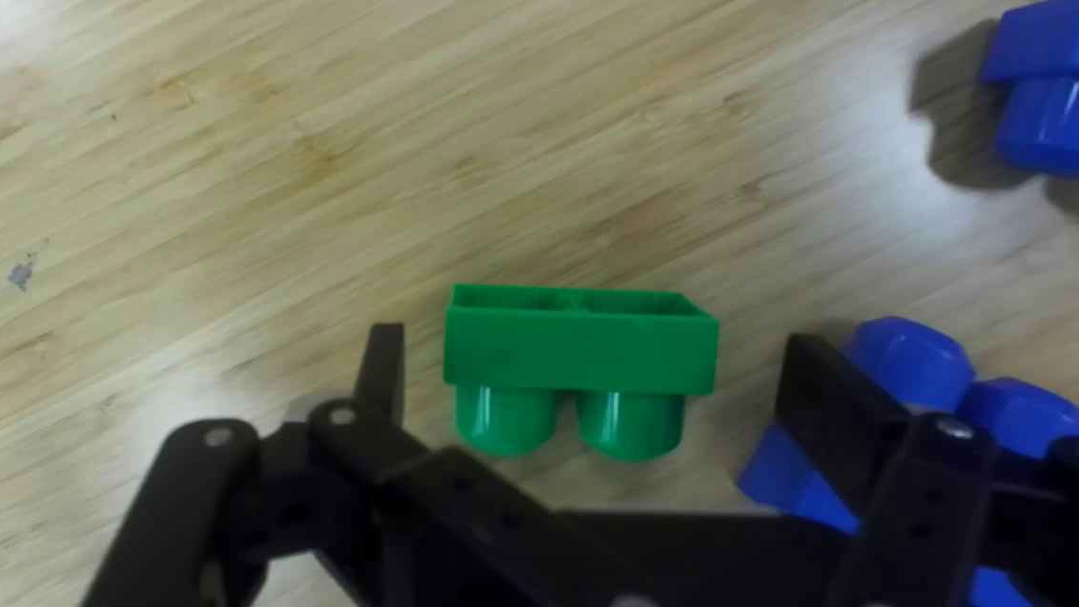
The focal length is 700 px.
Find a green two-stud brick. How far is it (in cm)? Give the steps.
Location: (617, 347)
Endpoints: (443, 368), (713, 379)
Span in the image = sqrt((713 - 443)^2 + (379 - 368)^2) = 270 px
Physical span ≈ 5.8 cm
Distance from the camera = focal length * physical span / span in the image = 700 * 5.8 / 270 = 15.0 cm
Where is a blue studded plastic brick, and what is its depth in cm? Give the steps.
Location: (1030, 64)
Endpoints: (1030, 5), (1030, 169)
Span in the image = 169 - 5 = 164 px
Physical span ≈ 4.0 cm
Distance from the camera = focal length * physical span / span in the image = 700 * 4.0 / 164 = 17.1 cm
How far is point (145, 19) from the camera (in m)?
0.18
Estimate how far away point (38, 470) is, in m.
0.19
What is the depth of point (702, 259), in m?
0.18
